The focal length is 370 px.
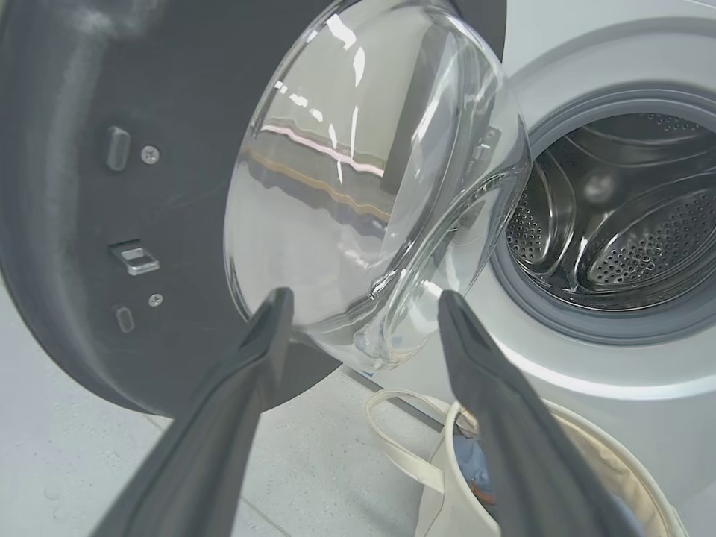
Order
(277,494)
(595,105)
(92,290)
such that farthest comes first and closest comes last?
(277,494)
(595,105)
(92,290)

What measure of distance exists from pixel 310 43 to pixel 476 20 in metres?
0.196

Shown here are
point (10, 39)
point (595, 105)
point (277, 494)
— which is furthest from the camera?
point (277, 494)

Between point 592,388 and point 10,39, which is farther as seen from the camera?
point 592,388

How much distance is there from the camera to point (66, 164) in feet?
0.381

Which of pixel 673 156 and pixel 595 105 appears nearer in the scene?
pixel 595 105

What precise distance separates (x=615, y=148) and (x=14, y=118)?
0.834 metres

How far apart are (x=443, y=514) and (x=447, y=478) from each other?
0.048 meters

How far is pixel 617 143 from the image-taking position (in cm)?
65.8

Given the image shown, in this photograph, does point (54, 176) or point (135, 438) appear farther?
point (135, 438)

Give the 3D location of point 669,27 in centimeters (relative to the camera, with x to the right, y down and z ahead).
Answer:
(32.1, -24.9, 34.1)

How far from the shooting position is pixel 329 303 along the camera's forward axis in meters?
0.227

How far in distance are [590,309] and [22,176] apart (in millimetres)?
619

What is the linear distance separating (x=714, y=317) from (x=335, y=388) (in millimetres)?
617

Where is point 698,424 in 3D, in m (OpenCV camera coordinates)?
(0.467, 0.216, 0.468)

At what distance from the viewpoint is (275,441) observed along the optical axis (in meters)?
0.635

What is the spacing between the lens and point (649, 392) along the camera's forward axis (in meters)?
0.493

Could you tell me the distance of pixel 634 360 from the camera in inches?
19.69

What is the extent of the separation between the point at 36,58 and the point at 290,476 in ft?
2.048

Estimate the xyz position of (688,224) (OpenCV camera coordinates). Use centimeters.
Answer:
(61.0, -8.2, 63.0)

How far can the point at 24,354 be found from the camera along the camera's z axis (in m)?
0.666

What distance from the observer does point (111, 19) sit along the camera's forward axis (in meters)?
0.109

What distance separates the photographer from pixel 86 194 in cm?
12.4
